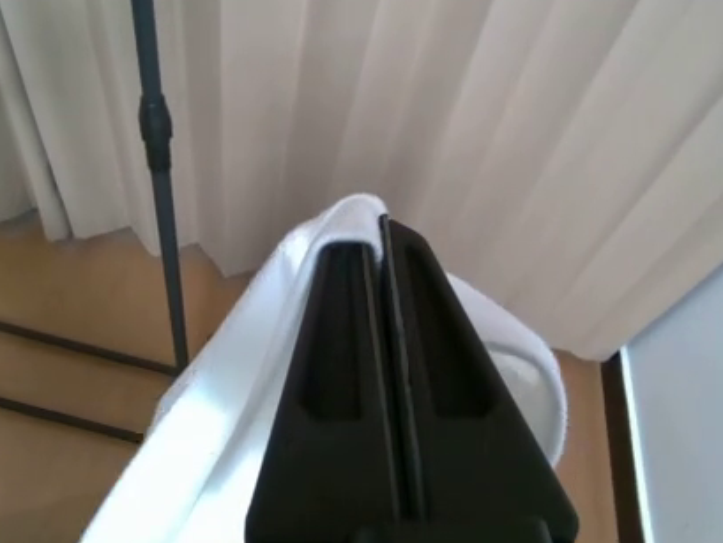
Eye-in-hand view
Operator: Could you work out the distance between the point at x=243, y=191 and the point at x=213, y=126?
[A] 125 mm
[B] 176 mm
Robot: B
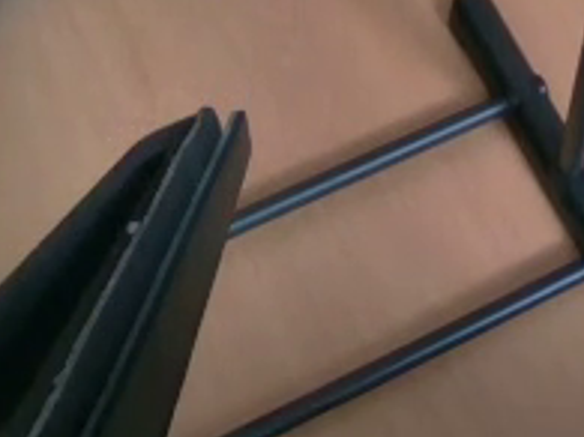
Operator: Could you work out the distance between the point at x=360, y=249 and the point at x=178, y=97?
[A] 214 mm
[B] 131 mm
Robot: A
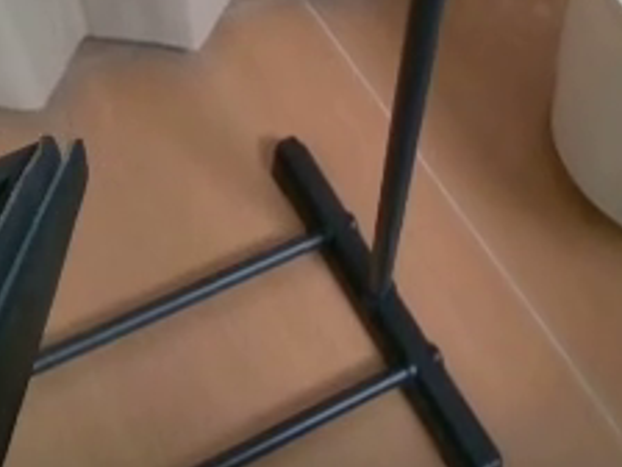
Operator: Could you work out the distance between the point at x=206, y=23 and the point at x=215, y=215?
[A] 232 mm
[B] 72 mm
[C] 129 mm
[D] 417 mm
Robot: A
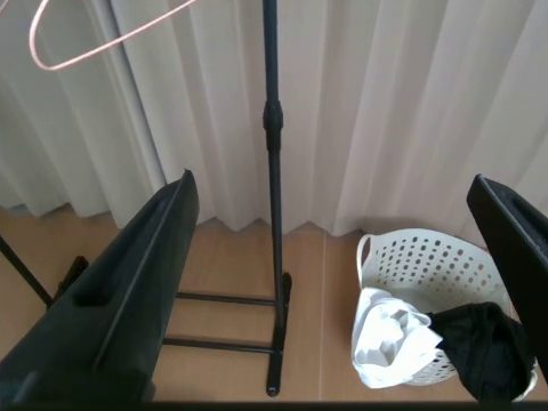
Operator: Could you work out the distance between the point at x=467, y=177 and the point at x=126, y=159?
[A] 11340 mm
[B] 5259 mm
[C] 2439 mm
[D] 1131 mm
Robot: D
